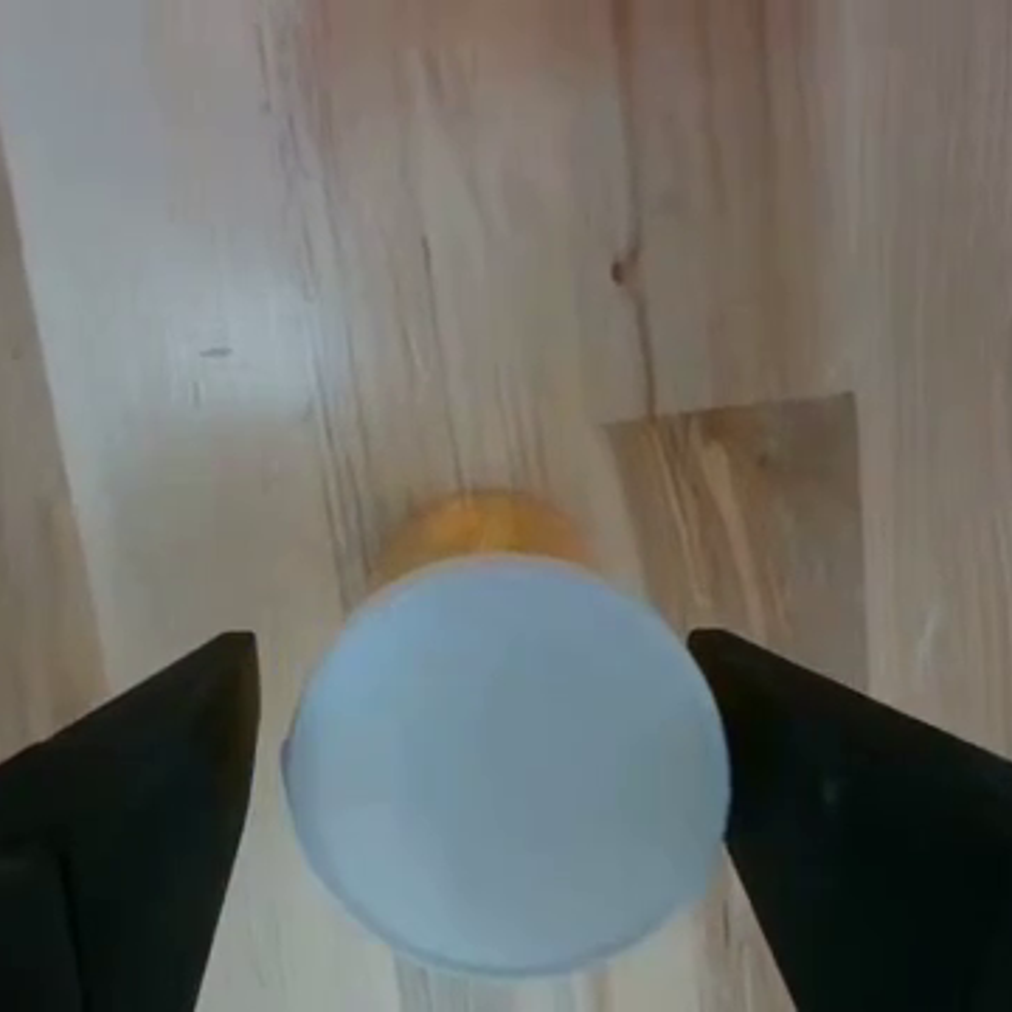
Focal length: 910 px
Need depth of the white cap from the camera. No need to be exact. Reply in plain English. Looks like 3 inches.
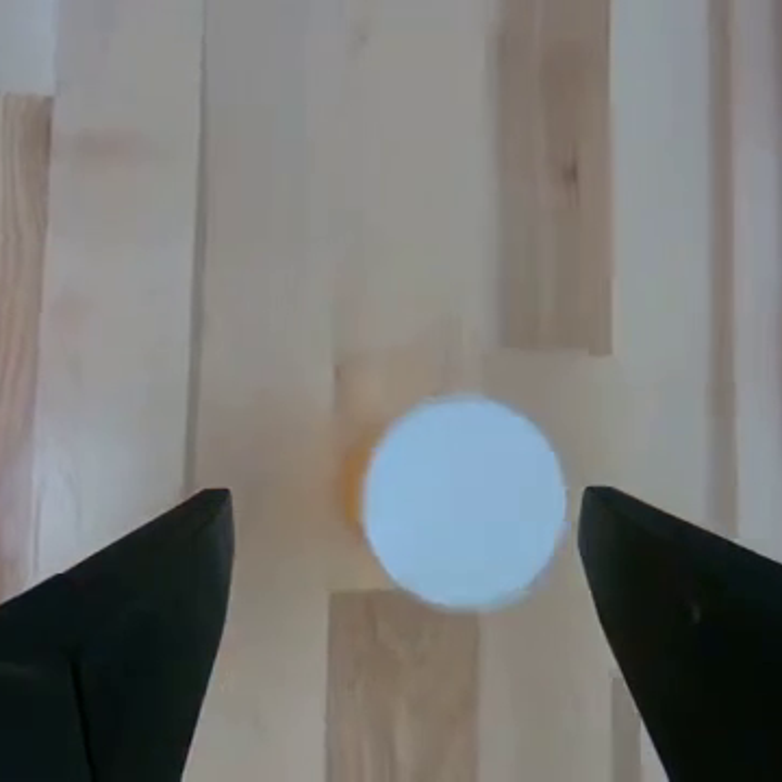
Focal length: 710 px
Need depth of the standing pill bottle from the camera. No need to be exact. Reply in plain English. Looks like 6 inches.
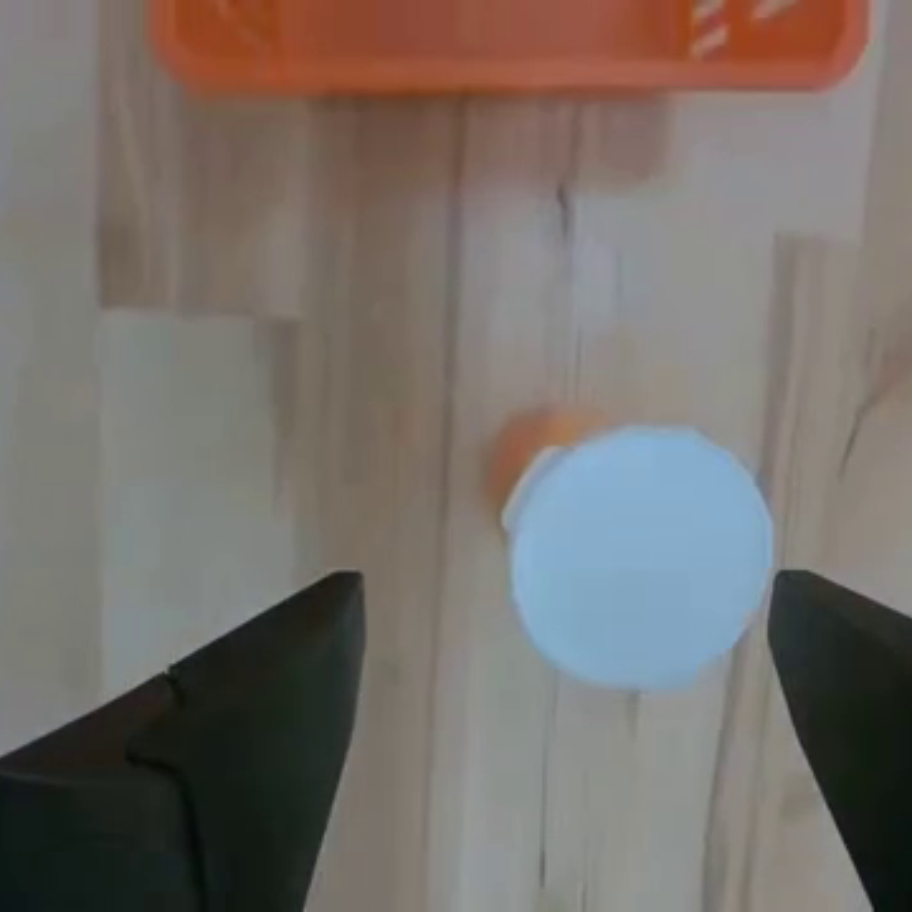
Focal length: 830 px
Need depth of the upright bottle from the camera. No need to be exact. Reply in plain English. Looks like 5 inches.
